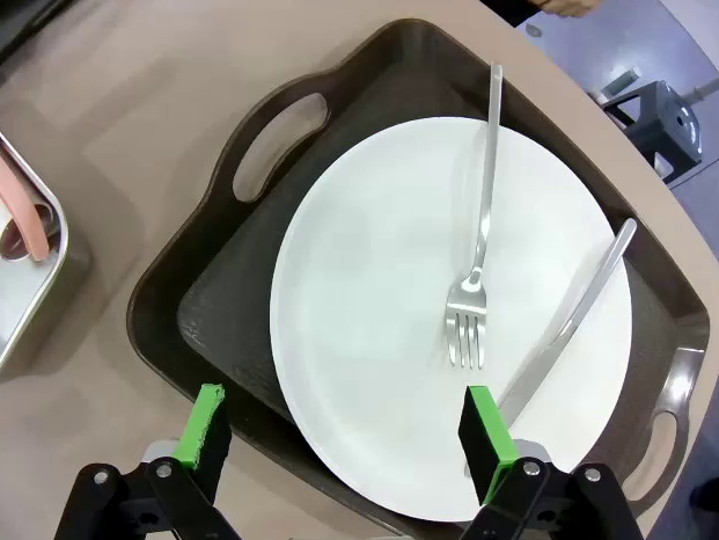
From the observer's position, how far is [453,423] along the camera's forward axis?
238mm

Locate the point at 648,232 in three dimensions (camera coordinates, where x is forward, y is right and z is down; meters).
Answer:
(0.279, 0.231, -0.031)

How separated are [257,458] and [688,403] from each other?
35.8cm

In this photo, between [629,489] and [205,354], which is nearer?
[205,354]

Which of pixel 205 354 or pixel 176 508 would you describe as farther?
pixel 205 354

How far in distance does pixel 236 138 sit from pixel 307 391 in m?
0.141

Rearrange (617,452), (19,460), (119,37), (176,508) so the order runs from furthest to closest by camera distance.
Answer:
1. (617,452)
2. (119,37)
3. (19,460)
4. (176,508)

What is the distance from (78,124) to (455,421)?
1.027ft

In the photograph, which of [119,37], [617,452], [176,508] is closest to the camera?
[176,508]

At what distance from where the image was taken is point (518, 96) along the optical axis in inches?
10.58

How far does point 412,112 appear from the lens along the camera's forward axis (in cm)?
27.6

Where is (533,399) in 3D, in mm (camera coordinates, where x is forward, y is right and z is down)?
(249, 113, 84)

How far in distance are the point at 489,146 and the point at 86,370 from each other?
0.287 m

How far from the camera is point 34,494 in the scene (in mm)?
187

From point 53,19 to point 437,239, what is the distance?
1.149ft

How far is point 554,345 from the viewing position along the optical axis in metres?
0.255

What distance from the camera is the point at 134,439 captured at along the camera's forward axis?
211 mm

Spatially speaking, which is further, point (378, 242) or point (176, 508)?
point (378, 242)

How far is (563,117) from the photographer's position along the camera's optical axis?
0.307 meters

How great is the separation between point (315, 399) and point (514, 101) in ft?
0.788

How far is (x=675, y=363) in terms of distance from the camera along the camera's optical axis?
30.1 centimetres

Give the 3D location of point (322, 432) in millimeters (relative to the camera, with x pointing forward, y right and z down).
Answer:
(216, -20, 88)

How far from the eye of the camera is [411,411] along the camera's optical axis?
0.234 metres
